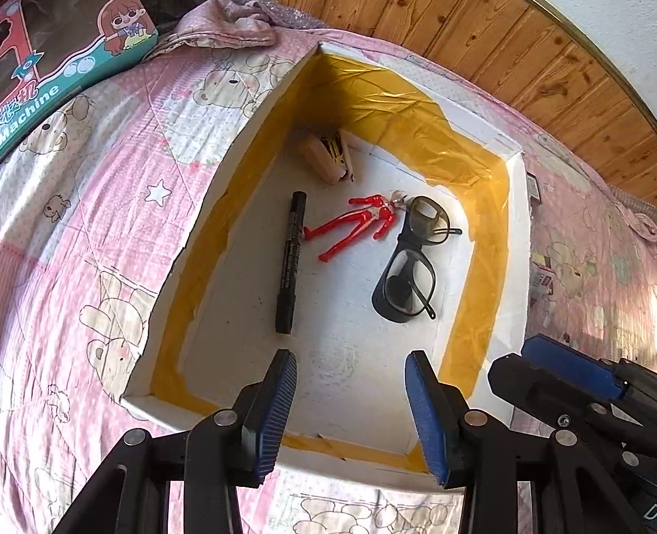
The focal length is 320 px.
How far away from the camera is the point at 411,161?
334 mm

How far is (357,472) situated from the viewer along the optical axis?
0.470 ft

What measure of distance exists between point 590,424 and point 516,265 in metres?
0.169

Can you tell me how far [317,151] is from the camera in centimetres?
30.8

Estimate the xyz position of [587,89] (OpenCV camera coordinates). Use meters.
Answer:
(0.442, -0.319, 0.340)

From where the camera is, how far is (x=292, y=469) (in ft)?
0.423

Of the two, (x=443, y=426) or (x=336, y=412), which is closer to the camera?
(x=443, y=426)

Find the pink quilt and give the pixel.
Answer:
(69, 215)

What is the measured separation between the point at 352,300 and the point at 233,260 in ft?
0.381

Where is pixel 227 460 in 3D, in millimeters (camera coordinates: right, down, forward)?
(-26, 48, 65)

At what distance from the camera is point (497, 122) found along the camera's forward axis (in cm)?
44.7

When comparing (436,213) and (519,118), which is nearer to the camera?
(436,213)

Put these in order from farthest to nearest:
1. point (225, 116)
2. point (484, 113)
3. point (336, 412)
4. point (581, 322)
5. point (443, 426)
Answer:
point (484, 113)
point (581, 322)
point (225, 116)
point (336, 412)
point (443, 426)

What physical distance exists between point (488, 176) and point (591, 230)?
36.6 cm

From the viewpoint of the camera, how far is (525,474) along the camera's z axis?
5.8 cm

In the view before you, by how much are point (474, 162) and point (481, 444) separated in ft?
0.995

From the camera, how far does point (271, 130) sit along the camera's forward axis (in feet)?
0.826

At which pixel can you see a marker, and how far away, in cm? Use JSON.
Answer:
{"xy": [290, 261], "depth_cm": 27.5}

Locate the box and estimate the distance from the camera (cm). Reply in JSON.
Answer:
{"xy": [517, 256], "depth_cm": 21.9}

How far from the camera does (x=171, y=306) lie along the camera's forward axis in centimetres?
17.0
